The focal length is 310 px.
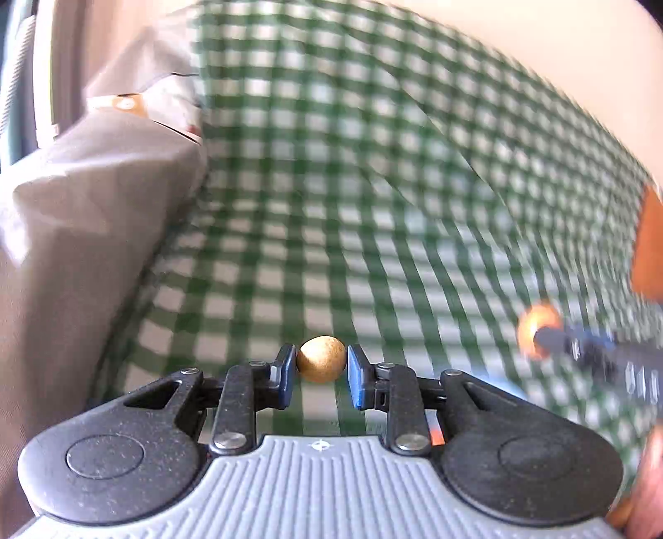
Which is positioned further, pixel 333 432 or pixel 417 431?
pixel 333 432

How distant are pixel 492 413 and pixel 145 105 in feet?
1.835

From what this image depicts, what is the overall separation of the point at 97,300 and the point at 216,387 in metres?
0.191

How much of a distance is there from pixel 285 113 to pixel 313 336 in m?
0.385

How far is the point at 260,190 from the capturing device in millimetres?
528

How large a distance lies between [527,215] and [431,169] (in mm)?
293

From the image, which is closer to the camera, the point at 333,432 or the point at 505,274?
the point at 333,432

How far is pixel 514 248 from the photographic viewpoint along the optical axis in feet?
1.849

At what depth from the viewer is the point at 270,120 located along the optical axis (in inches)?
19.18

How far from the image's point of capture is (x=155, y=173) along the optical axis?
0.287 meters

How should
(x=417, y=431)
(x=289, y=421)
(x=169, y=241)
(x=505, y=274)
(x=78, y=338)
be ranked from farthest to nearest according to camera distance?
(x=505, y=274), (x=169, y=241), (x=289, y=421), (x=78, y=338), (x=417, y=431)

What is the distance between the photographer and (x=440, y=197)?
567 millimetres

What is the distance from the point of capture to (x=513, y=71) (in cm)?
47.8

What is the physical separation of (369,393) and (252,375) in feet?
0.131

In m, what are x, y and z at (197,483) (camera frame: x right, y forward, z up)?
(-0.024, 0.046, -0.040)

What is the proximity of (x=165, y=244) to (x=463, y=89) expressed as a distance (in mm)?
609

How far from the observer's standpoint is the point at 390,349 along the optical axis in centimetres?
35.1

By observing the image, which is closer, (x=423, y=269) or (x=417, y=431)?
(x=417, y=431)

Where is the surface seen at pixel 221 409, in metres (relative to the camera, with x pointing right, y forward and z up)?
(-0.027, 0.073, -0.035)

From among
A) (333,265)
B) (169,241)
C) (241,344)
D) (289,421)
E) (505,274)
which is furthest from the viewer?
(505,274)

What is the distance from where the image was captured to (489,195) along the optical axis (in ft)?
1.875

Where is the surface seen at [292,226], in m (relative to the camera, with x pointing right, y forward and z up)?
(-0.050, 0.492, 0.080)

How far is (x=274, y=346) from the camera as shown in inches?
12.37
